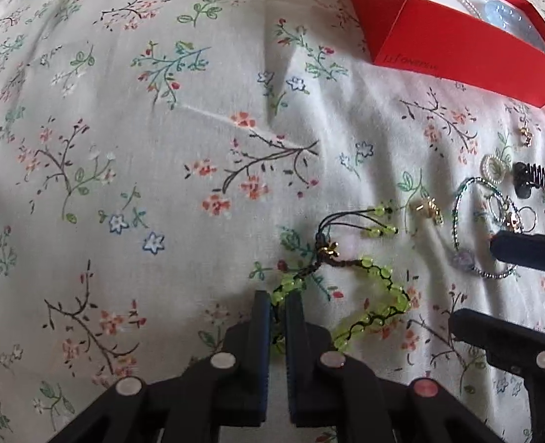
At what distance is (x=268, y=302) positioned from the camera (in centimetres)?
11.1

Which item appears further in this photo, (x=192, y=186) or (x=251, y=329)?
(x=192, y=186)

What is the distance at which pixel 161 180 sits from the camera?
12.8cm

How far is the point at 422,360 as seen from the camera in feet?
0.392

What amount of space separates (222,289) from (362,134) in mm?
101

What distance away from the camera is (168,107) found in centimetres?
13.8

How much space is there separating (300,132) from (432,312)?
107 mm

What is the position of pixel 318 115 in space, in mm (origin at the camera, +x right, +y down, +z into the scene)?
(23, -53, 142)

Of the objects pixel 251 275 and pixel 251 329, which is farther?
pixel 251 275

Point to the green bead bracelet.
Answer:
(368,305)

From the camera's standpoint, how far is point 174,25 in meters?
0.152

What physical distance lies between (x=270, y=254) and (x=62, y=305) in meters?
0.101

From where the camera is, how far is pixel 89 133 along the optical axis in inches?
5.28

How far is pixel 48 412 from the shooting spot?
98 mm

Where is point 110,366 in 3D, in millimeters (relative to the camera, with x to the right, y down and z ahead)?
(-71, 63, 107)

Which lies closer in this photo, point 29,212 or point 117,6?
point 29,212

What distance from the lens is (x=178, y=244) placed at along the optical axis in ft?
0.402

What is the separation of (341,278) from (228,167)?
0.228 feet
